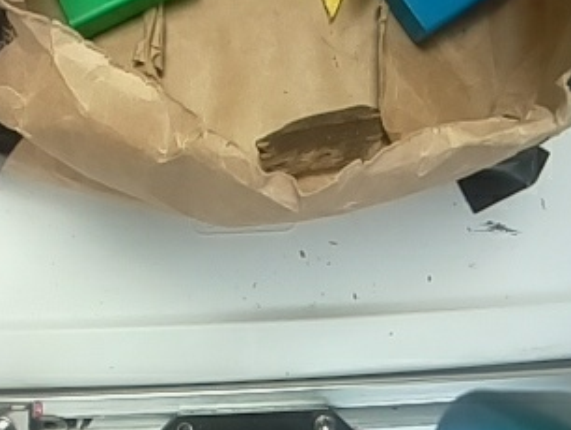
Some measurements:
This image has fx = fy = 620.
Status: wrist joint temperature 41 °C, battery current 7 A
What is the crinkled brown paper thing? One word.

Bag

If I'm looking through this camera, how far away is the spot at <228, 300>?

I'd say 10.9 inches.

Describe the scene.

An open, crumpled brown paper bag lies on a white surface, with a dark brown rough-looking piece near its rim. Parts of green, blue and yellow objects show at the top. Small dark specks are scattered on the white surface, and metal hardware runs along the bottom.

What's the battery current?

7 A

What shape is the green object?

Rectangular and block-like

